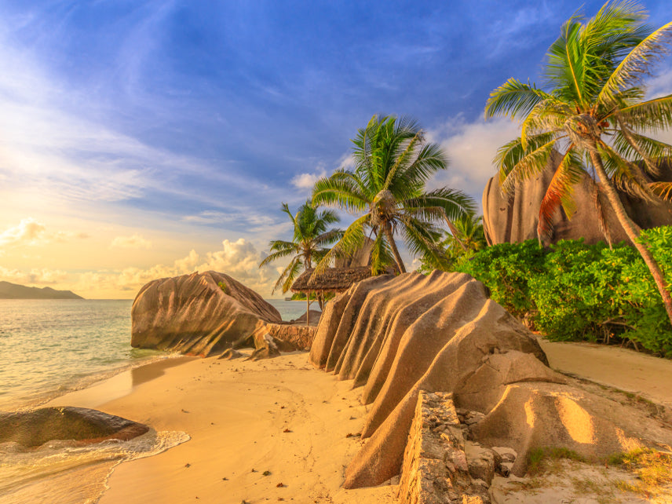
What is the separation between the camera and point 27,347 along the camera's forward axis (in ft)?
62.2

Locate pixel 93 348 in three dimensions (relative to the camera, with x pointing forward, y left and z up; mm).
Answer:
(18332, 13440, -5376)

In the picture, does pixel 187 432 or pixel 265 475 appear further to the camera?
pixel 187 432

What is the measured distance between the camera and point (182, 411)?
7.14 meters

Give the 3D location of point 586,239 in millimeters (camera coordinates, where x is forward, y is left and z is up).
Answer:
(15987, -11464, 600)

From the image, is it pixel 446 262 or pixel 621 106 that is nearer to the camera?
pixel 621 106

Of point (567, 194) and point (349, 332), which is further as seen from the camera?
point (567, 194)

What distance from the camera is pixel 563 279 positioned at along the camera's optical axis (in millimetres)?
9289

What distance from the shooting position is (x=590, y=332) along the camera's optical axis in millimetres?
9546

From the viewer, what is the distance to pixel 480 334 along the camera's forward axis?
16.1 feet

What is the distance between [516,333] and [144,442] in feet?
21.2

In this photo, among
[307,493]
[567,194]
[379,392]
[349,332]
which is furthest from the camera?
[567,194]

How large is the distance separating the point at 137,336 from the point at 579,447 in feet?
66.1

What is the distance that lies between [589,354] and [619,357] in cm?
48

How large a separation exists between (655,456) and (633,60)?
9604mm

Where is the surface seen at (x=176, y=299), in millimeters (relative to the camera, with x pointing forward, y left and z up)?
(18574, 8914, -2645)

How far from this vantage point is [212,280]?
18.9 m

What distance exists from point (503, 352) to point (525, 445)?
1.56 m

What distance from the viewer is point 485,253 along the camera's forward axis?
12.3m

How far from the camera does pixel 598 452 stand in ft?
11.2

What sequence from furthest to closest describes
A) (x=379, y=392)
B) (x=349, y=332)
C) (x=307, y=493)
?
(x=349, y=332), (x=379, y=392), (x=307, y=493)

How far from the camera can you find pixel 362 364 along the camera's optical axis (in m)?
7.14

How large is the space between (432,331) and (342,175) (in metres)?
11.6
